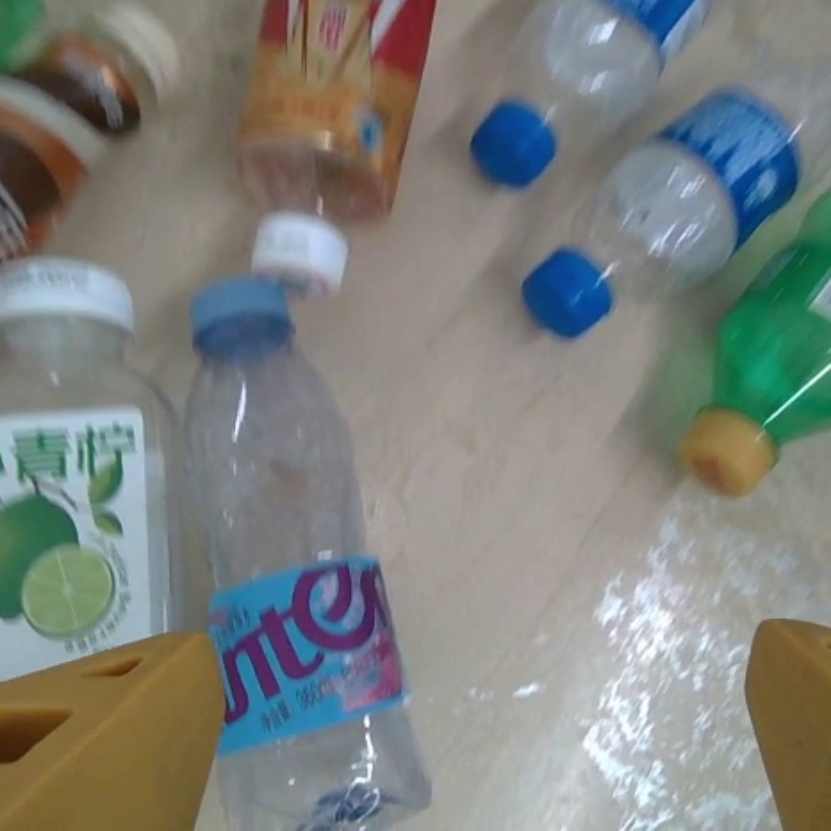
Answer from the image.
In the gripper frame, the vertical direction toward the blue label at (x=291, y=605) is down.
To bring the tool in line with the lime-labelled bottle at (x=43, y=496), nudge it left.
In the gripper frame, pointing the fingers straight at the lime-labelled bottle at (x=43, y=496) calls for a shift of 11.7 cm to the left and 3.2 cm down.
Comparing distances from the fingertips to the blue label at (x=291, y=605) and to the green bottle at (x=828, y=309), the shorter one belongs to the blue label.
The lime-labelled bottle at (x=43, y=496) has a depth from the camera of 18.6 cm.
